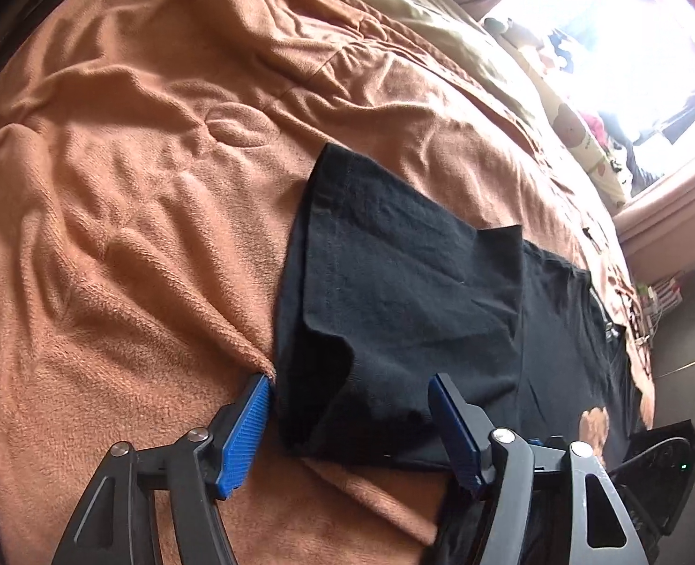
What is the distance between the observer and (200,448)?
0.063m

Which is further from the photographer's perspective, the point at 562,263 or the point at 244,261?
the point at 562,263

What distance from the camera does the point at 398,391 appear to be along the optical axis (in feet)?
0.391

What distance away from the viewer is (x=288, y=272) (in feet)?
0.435

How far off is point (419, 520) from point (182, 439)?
0.115 metres

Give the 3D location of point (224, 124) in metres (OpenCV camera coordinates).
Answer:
(-0.079, -0.103, 0.156)

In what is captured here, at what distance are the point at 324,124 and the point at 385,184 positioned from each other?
2.83 inches

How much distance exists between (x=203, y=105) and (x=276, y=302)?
15.1 centimetres

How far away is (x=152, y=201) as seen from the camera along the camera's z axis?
116mm

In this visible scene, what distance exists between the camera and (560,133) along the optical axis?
910 millimetres

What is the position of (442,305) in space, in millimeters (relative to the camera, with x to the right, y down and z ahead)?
(55, 13, 163)

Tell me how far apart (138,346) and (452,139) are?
0.902 feet

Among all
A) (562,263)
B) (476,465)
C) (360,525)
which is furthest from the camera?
(562,263)

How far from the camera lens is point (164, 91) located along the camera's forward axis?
5.35 inches

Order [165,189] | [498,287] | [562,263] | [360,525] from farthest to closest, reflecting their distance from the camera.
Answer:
[562,263] > [498,287] > [165,189] > [360,525]

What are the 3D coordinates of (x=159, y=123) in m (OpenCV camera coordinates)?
(-0.117, -0.102, 0.133)

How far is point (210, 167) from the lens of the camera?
0.140 meters

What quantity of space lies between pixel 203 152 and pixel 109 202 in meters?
0.064

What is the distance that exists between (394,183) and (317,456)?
0.161m

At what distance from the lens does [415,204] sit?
18.5 cm

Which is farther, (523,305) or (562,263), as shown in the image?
(562,263)

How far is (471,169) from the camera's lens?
23.8cm

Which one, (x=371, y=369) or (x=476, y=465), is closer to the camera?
(x=476, y=465)
